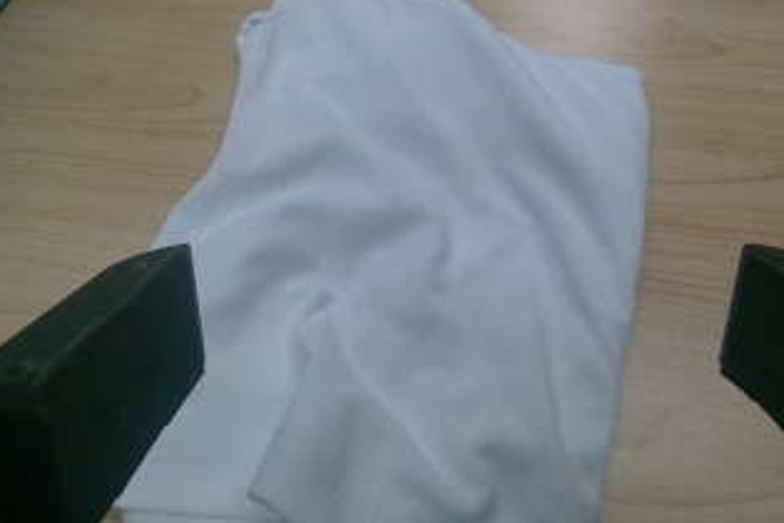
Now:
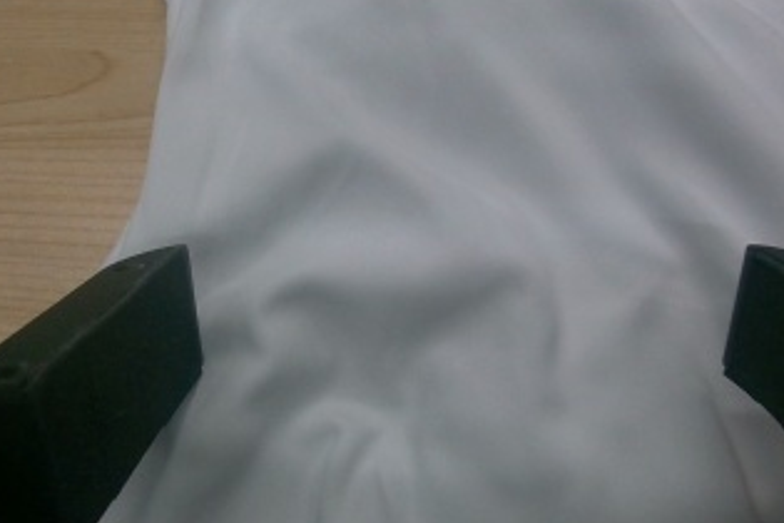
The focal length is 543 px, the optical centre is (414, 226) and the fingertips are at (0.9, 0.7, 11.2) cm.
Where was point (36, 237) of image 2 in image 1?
[145, 186]
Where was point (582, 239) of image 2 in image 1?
[469, 203]
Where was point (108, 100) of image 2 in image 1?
[197, 113]
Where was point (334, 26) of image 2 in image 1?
[339, 77]
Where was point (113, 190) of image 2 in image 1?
[195, 163]
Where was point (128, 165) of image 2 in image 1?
[206, 150]
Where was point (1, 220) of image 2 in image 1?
[125, 175]
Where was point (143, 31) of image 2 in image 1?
[224, 76]
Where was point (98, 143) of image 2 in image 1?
[189, 136]
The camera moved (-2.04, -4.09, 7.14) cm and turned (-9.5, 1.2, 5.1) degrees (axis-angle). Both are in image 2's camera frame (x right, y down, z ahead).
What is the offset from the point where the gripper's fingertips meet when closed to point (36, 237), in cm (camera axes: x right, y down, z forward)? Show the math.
Same point in image 1: (145, 186)
Lens distortion: small
Without the rotation = (145, 186) rotated by (9.5, -1.2, -5.1) degrees = (118, 118)
Shift in y = 118 - 237 = -119 px
Pixels from centre = 118 - 226 = -108 px
Depth = (focal length * move down - pixels from centre * move ahead) / shift = (543 * (-4.09) - (-108) * 7.14) / (-119) = (-2220.87 - (-771.12)) / (-119) = -1449.75 / (-119) = 12.2 cm
Right of the camera = (x - centre x) * depth / focal length = (36 - 414) * 12.2 / 543 = -8.5 cm
Down from the camera = (y - centre y) * depth / focal length = (237 - 226) * 12.2 / 543 = 0.2 cm
From the fingertips = (right, down, depth) - fingertips = (-8.5, 0.2, 12.2) - (0.9, 0.7, 11.2) = (-9.4, -0.5, 1.0) cm
Between the fingers? no
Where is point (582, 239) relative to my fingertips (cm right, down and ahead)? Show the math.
Same point in image 1: (469, 203)
Lens distortion: small
Without the rotation = (469, 203) rotated by (9.5, -1.2, -5.1) degrees = (452, 107)
Shift in y = 107 - 239 = -132 px
Pixels from centre = 107 - 226 = -119 px
Depth = (focal length * move down - pixels from centre * move ahead) / shift = (543 * (-4.09) - (-119) * 7.14) / (-132) = (-2220.87 - (-849.66)) / (-132) = -1371.21 / (-132) = 10.4 cm
Right of the camera = (x - centre x) * depth / focal length = (582 - 414) * 10.4 / 543 = 3.2 cm
Down from the camera = (y - centre y) * depth / focal length = (239 - 226) * 10.4 / 543 = 0.2 cm
From the fingertips = (right, down, depth) - fingertips = (3.2, 0.2, 10.4) - (0.9, 0.7, 11.2) = (2.3, -0.5, -0.8) cm
Between the fingers? maybe
